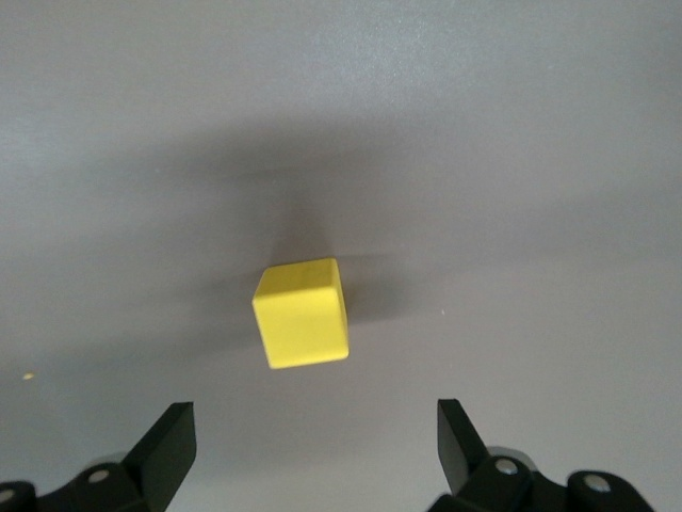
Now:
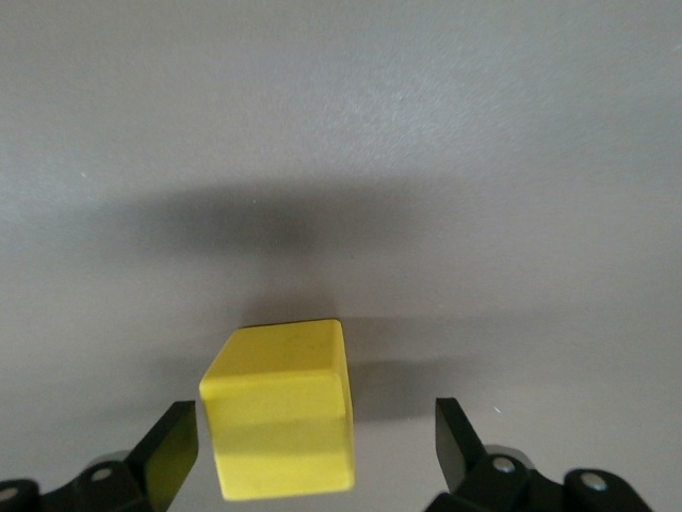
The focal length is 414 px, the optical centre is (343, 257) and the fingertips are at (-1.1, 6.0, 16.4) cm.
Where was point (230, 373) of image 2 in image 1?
[269, 293]
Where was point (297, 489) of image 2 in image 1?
[315, 359]
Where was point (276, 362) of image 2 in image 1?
[297, 285]
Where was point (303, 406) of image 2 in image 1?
[316, 310]
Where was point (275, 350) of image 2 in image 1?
[295, 279]
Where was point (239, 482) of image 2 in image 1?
[280, 357]
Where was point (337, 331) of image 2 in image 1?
[334, 264]
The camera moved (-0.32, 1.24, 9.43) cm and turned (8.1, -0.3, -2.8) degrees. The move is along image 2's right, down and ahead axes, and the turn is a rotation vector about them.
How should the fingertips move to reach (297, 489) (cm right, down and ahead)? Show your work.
In image 1: (315, 359)
Lens distortion: small
With the camera's turn undone = (315, 359) rotated by (-8.1, 0.3, 2.8) degrees = (309, 422)
Parallax in y = 422 − 489 = -67 px
Pixels from centre = 422 − 257 = 165 px
Depth = (focal length × move down − pixels from centre × move ahead) / parallax = (414 × 1.24 − 165 × 9.43) / (-67) = (513.36 − 1555.95) / (-67) = -1042.59 / (-67) = 15.6 cm
Right of the camera = (x − centre x) × depth / focal length = (297 − 343) × 15.6 / 414 = -1.7 cm
Down from the camera = (y − centre y) × depth / focal length = (489 − 257) × 15.6 / 414 = 8.7 cm
Offset = (right, down, depth) − fingertips = (-1.7, 8.7, 15.6) − (-1.1, 6.0, 16.4) = (-0.6, 2.7, -0.8) cm
Between the fingers? no
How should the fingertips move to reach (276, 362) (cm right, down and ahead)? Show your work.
In image 1: (297, 285)
Lens distortion: small
With the camera's turn undone = (297, 285) rotated by (-8.1, 0.3, 2.8) degrees = (296, 342)
Parallax in x = 296 − 276 = 20 px
Pixels from centre = 296 − 343 = -47 px
Depth = (focal length × move right − pixels from centre × move ahead) / parallax = (414 × (-0.32) − (-47) × 9.43) / 20 = (-132.48 − (-443.21)) / 20 = 310.73 / 20 = 15.5 cm
Right of the camera = (x − centre x) × depth / focal length = (276 − 343) × 15.5 / 414 = -2.5 cm
Down from the camera = (y − centre y) × depth / focal length = (362 − 257) × 15.5 / 414 = 3.9 cm
Offset = (right, down, depth) − fingertips = (-2.5, 3.9, 15.5) − (-1.1, 6.0, 16.4) = (-1.4, -2.1, -0.9) cm
Between the fingers? no
